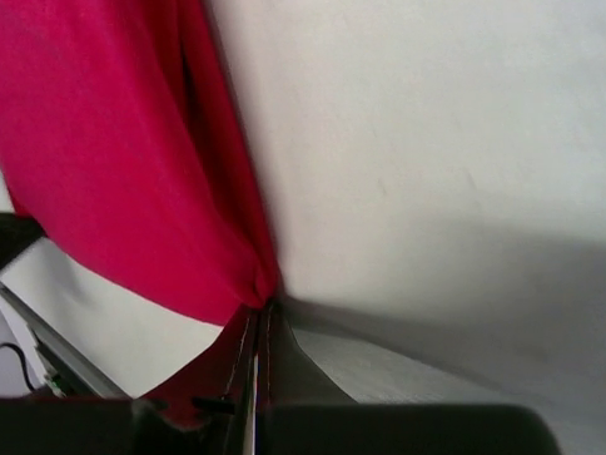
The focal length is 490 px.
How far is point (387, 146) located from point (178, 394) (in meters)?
0.058

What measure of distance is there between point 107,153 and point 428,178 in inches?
4.67

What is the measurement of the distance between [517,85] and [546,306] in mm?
37

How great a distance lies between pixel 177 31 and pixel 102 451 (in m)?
0.107

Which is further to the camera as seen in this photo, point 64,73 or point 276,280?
point 64,73

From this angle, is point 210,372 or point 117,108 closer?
point 210,372

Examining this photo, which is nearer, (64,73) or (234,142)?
(234,142)

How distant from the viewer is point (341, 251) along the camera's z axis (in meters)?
0.115

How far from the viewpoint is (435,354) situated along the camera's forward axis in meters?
0.107

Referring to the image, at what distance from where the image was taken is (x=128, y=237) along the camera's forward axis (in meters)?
0.187

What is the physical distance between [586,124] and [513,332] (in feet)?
0.130

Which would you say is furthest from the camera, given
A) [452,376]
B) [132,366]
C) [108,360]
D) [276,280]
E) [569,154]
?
[108,360]

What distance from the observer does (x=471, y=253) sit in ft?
0.295

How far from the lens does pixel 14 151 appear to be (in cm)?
23.6

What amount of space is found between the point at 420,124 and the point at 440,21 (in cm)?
1.7

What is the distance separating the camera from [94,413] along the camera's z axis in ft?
0.104

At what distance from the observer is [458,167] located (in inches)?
3.35

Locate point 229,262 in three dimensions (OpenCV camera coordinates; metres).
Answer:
(-0.020, 0.010, 0.135)

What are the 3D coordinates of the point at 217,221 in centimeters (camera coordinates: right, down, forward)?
(-2.3, -0.2, 13.0)

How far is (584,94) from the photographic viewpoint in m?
0.068

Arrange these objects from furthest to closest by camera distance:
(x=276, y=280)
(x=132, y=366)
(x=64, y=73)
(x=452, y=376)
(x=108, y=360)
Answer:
(x=108, y=360) > (x=132, y=366) > (x=64, y=73) > (x=276, y=280) > (x=452, y=376)

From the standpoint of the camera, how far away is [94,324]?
0.333 meters

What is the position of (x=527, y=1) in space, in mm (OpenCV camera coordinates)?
(30, -30, 68)
